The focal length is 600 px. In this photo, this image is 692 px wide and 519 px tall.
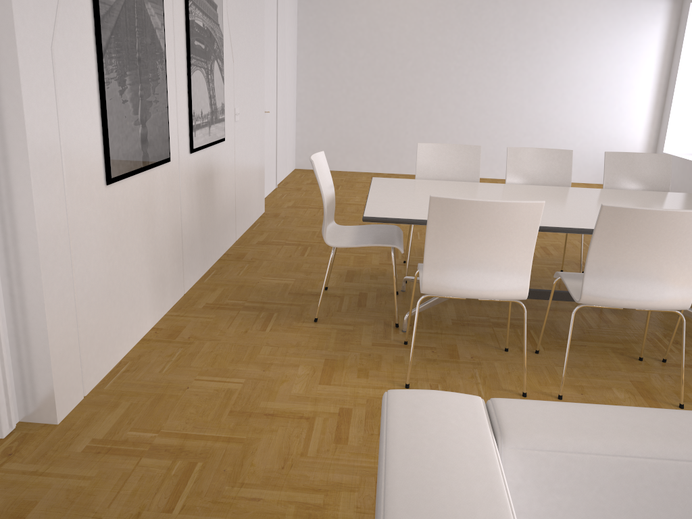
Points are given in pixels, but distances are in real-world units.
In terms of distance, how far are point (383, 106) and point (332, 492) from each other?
23.7ft

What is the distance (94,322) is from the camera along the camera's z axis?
2665 millimetres

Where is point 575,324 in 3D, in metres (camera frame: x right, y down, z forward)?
(1.39, 0.47, 3.62)

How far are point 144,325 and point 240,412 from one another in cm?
98

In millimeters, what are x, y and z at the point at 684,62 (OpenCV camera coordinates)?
(4503, -2456, 7977)

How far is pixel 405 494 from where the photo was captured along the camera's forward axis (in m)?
0.82

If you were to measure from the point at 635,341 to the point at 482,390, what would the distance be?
118 cm

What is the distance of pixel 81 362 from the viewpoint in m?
2.58

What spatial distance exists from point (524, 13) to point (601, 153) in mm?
2257

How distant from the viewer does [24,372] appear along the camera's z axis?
2358mm

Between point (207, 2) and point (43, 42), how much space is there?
1.96 meters

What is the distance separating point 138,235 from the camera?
10.1ft

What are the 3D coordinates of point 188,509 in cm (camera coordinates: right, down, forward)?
(-52, 87, 198)

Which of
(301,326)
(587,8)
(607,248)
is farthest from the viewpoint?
(587,8)

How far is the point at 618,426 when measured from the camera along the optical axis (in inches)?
39.1

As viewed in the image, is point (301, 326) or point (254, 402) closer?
point (254, 402)

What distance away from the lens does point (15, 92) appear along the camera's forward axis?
2.05 metres

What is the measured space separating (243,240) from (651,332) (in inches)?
124

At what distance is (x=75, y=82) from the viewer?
2.39 meters

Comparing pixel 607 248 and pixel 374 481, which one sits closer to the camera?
pixel 374 481

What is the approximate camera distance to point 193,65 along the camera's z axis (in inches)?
146

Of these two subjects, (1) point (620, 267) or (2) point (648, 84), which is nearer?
(1) point (620, 267)

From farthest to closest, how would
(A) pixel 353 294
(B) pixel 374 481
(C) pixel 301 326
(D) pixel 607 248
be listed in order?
(A) pixel 353 294 > (C) pixel 301 326 > (D) pixel 607 248 > (B) pixel 374 481
